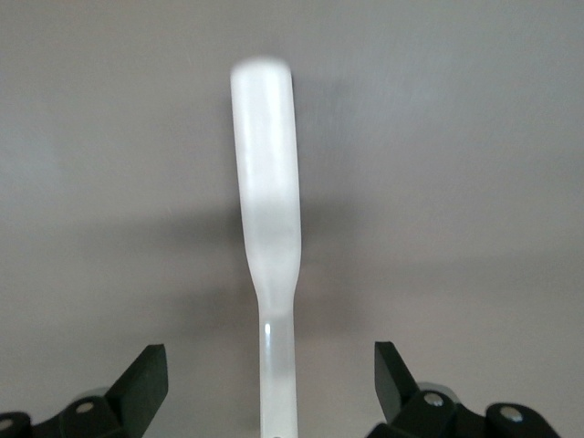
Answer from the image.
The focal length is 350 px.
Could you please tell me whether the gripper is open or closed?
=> The gripper is open.
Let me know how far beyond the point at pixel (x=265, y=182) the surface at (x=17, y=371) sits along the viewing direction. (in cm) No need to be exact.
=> About 9 cm.
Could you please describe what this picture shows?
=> A smooth white object with a wide, rounded upper part and a narrower lower part is seen against a plain grey surface, with two black gripper fingers at the bottom corners.
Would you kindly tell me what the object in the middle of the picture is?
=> A white, handle-like object
